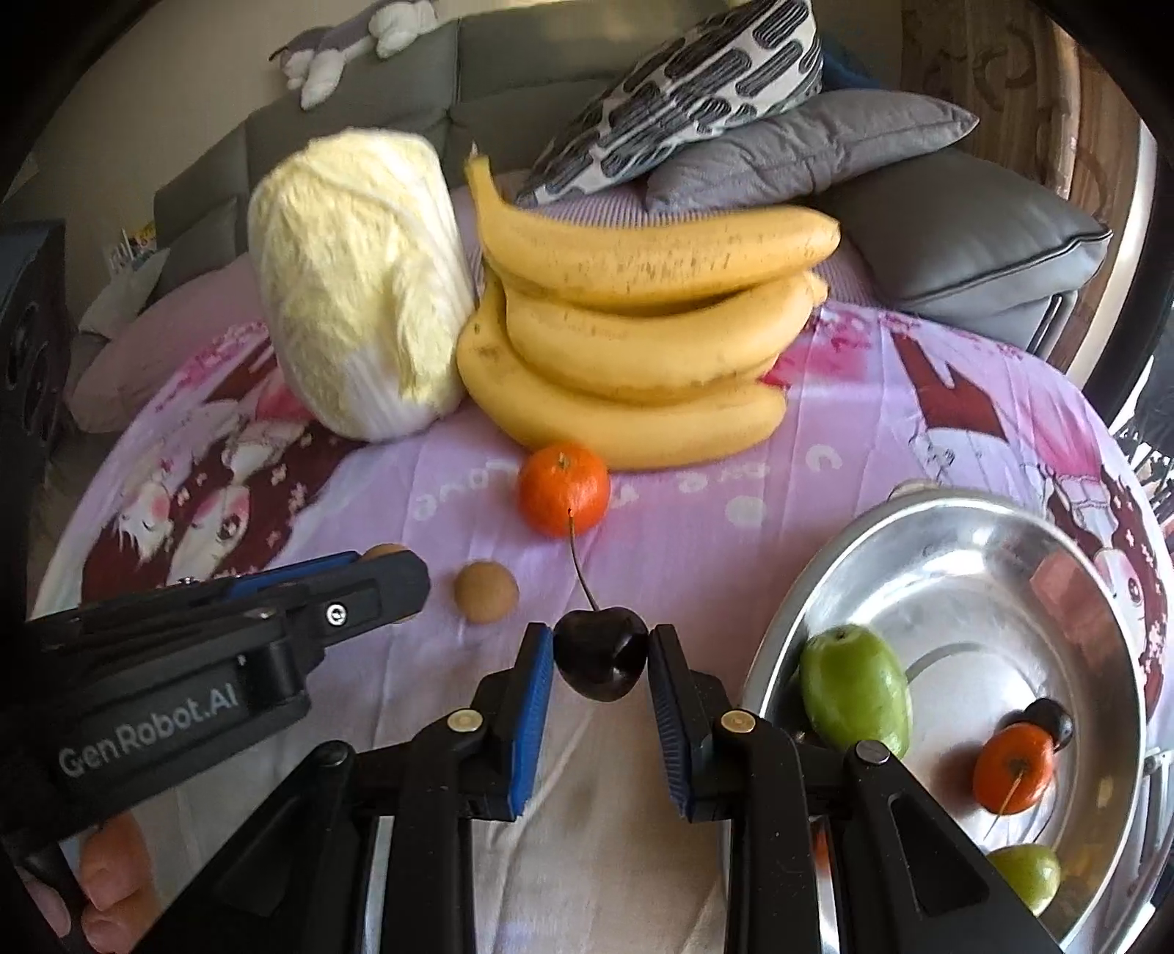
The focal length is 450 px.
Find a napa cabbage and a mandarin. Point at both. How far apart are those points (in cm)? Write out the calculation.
Napa cabbage: at (359, 287), depth ~ 14.4 cm
Mandarin: at (563, 486), depth ~ 17.9 cm
Difference in the image plane ~ 11.3 cm
Depth difference = 17.9 - 14.4 = 3.5 cm
Straight-line distance = sqrt(difference in the image plane**2 + depth difference**2) = sqrt(11.3**2 + 3.5**2) = 11.8 cm
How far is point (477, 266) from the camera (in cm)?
20.1
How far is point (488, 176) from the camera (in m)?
0.161
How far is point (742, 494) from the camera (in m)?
0.200
